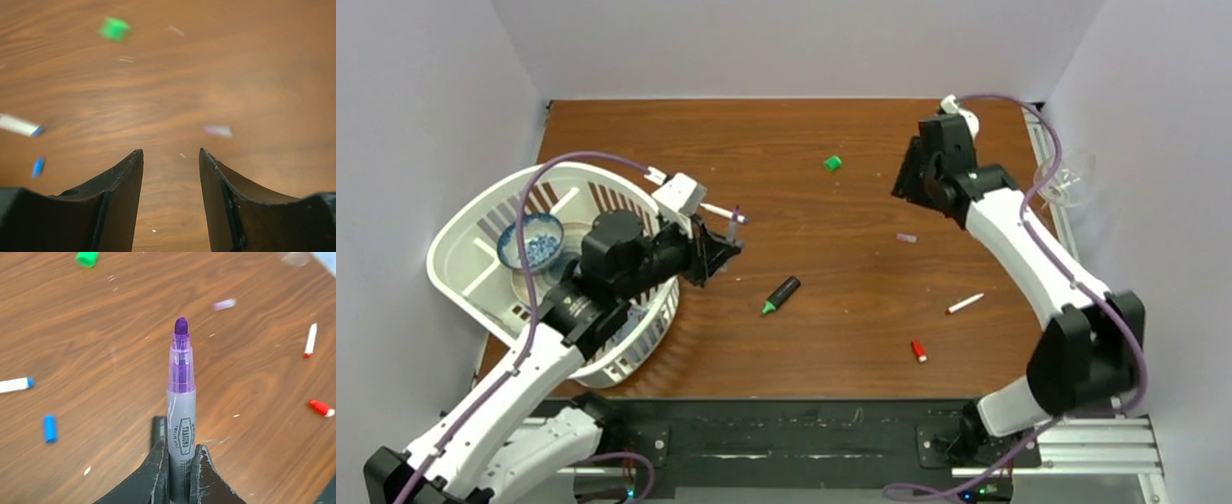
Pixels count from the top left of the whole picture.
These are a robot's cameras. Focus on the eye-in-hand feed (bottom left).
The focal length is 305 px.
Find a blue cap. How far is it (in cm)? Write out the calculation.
Location: (49, 428)
Endpoints: (49, 415), (51, 442)
Apparent span = √((51 - 49)² + (442 - 415)²) = 27 px
True span ≈ 3.2 cm
Depth = focal length × true span / apparent span = 305 × 3.2 / 27 = 36.1 cm
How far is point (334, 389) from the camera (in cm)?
52.3
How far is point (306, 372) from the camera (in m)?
0.520
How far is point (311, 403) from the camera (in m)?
0.487
